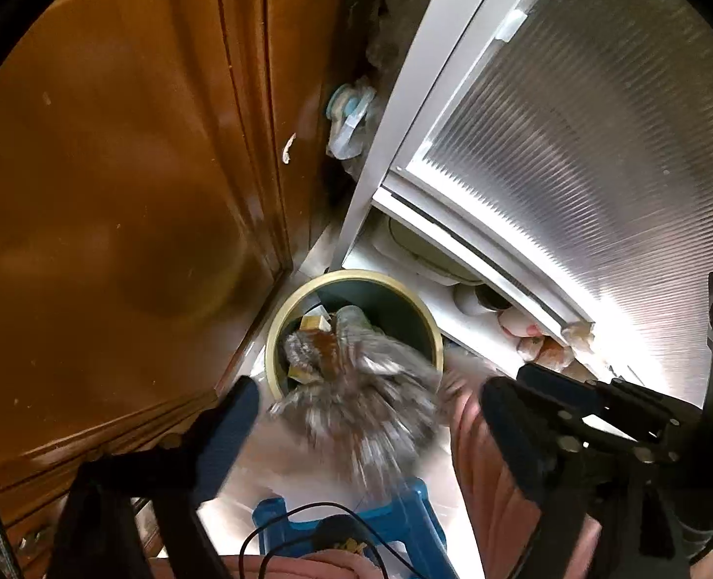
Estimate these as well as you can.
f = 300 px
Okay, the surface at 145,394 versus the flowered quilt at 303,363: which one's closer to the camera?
not visible
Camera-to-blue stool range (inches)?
17.4 in
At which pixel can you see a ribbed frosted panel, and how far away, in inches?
588,138, 4.4 in
